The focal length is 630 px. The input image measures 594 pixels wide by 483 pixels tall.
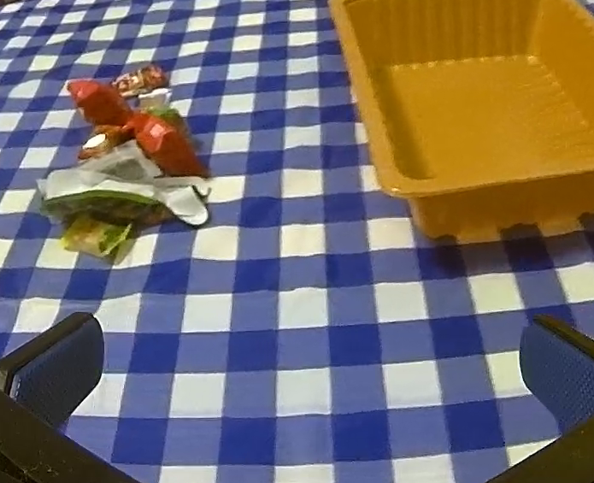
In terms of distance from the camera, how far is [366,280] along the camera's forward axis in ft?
1.227

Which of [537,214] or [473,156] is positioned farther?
[473,156]

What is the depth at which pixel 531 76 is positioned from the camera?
51.9 centimetres

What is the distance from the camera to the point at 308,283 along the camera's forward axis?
377mm

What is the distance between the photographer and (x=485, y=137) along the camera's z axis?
46.5 centimetres

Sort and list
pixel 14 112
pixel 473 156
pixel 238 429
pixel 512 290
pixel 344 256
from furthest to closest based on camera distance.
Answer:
pixel 14 112 → pixel 473 156 → pixel 344 256 → pixel 512 290 → pixel 238 429

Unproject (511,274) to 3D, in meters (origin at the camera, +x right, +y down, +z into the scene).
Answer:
(0.127, 0.022, 0.364)

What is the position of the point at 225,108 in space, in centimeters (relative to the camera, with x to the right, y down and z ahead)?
(-6.0, -11.1, 52.5)

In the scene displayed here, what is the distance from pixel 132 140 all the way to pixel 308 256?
0.177 metres

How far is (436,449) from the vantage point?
0.290 meters

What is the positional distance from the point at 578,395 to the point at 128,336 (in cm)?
29.6

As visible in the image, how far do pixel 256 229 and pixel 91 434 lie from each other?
0.170m

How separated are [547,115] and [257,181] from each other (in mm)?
236

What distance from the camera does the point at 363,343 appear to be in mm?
342

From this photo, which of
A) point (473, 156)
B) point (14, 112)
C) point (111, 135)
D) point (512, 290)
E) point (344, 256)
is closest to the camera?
point (512, 290)

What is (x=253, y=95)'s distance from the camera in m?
0.537

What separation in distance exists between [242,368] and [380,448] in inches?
3.40

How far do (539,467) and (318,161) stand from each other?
404 mm

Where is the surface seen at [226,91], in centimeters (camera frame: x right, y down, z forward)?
(-6.1, -12.9, 54.4)

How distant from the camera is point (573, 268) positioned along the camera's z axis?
1.184 feet

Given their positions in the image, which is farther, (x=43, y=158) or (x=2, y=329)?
(x=43, y=158)

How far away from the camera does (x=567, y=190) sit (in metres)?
0.355

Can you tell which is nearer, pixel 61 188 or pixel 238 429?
pixel 238 429
